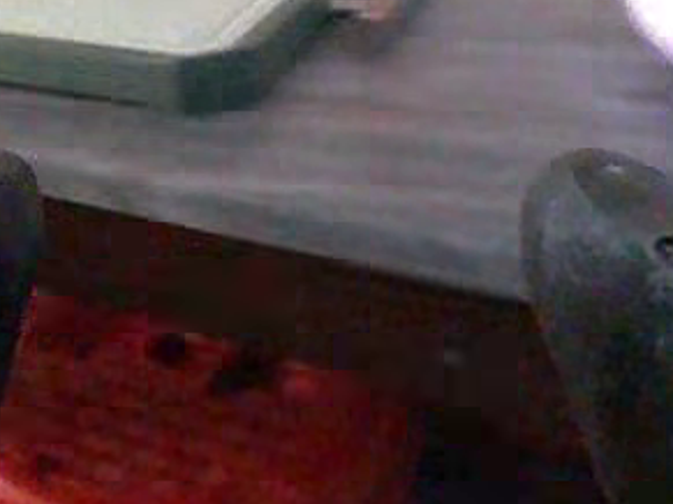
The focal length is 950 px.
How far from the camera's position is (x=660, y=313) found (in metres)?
0.076

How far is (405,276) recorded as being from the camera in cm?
29.0

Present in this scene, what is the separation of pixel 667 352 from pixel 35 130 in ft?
0.904

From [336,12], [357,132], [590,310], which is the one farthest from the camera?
[336,12]

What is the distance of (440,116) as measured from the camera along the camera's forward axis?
0.326 m

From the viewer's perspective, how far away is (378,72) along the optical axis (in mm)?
356

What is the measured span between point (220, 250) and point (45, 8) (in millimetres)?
136

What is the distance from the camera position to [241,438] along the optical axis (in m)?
0.540

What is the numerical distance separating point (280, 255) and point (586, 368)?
8.65 inches

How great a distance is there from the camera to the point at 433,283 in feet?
0.938

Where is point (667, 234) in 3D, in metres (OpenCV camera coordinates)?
(0.027, -0.002, 0.081)

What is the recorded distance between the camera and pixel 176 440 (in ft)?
1.774

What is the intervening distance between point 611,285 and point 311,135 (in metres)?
0.236

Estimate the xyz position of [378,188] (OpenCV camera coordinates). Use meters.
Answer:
(0.012, -0.019, 0.285)

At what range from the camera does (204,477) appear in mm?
527

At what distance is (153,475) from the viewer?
20.93 inches

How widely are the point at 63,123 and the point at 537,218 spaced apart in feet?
0.819

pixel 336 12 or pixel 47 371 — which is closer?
pixel 336 12

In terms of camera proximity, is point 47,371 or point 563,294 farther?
point 47,371

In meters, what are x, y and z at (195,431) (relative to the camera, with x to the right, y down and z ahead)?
(-0.081, 0.102, 0.543)

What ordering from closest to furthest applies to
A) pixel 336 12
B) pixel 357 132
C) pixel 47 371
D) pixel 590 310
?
pixel 590 310
pixel 357 132
pixel 336 12
pixel 47 371

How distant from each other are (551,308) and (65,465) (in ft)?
1.598
